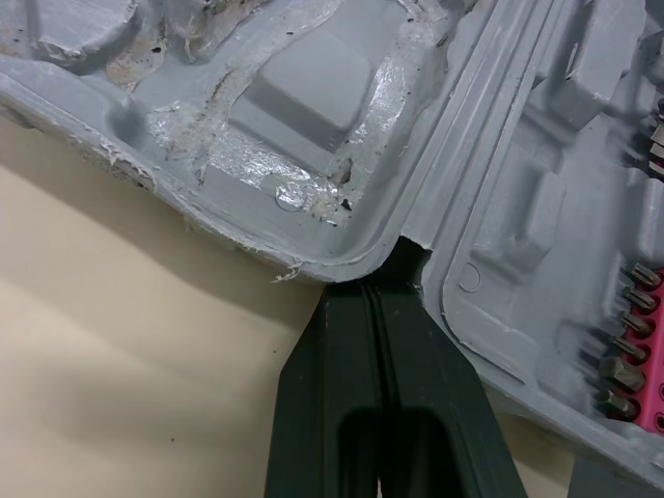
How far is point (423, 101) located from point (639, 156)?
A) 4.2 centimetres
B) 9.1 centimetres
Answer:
B
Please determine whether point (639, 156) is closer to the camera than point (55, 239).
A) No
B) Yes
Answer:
A
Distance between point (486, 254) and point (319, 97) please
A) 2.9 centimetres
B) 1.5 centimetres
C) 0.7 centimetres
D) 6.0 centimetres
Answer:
D
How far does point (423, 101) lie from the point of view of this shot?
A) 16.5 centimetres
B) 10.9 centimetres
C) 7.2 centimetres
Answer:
B
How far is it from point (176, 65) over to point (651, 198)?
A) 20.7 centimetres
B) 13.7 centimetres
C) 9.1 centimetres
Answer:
B
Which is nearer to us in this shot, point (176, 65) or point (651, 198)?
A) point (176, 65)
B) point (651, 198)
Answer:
A
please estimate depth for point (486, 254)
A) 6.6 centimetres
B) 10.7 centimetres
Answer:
B
